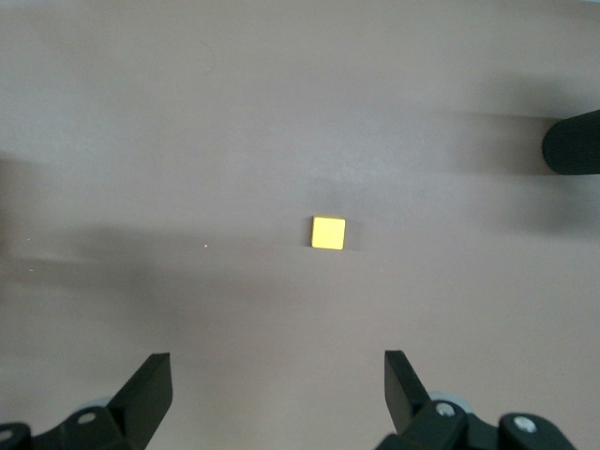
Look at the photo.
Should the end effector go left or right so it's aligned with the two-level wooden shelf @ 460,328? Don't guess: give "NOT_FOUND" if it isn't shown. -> NOT_FOUND
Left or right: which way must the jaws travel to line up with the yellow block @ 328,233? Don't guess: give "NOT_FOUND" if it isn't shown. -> right
